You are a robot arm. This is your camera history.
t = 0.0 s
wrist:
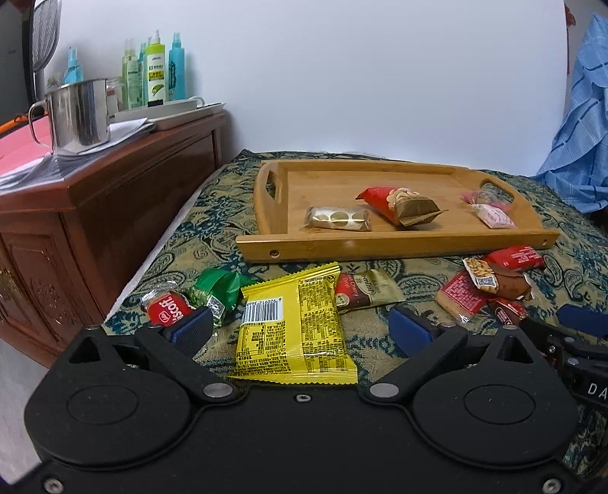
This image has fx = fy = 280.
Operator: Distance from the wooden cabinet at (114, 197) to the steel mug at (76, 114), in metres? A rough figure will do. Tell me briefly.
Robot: Just about 0.13 meters.
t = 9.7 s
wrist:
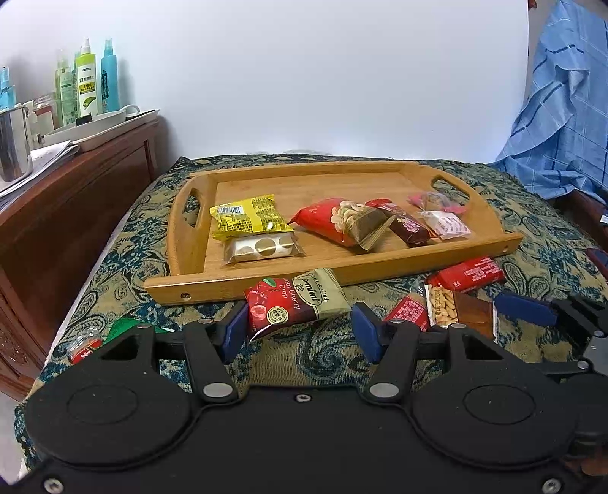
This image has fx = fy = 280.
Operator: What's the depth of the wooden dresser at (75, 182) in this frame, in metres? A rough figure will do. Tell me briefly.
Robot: Somewhere near 0.26 meters.
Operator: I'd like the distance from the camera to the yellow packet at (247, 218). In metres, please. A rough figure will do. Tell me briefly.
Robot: I'd estimate 0.27 meters.
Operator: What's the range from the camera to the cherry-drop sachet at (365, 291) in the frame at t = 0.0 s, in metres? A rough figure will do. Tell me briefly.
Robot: About 0.21 meters from the camera.
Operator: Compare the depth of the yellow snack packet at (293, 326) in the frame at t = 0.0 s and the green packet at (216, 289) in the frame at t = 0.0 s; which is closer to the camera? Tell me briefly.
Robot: The yellow snack packet is closer.
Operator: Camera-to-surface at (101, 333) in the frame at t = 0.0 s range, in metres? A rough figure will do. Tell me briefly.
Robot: Maybe 0.08 meters.
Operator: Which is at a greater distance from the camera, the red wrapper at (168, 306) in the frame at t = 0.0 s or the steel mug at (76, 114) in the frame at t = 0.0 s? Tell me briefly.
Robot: The steel mug, by depth.
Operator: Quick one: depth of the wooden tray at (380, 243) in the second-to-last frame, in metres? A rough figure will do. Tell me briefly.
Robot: 0.24 meters or so.
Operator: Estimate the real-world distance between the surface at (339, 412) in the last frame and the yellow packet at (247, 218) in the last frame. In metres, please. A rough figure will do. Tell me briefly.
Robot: Roughly 0.23 meters in a straight line.
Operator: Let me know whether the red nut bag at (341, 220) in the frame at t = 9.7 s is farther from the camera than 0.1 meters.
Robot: Yep.
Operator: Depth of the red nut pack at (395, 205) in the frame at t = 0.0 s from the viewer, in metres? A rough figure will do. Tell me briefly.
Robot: 0.27 meters from the camera.
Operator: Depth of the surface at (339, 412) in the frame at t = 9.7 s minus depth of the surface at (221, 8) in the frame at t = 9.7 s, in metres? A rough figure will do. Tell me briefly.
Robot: Roughly -0.40 meters.
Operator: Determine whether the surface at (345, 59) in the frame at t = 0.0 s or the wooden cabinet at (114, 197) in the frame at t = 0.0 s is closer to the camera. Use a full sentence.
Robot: That's the wooden cabinet at (114, 197) in the frame at t = 0.0 s.
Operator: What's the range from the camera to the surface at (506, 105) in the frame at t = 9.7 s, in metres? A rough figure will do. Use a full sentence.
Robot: The surface at (506, 105) in the frame at t = 9.7 s sits about 0.62 meters away.
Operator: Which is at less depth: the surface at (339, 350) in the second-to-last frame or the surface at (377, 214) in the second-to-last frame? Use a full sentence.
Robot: The surface at (339, 350) in the second-to-last frame is nearer the lens.
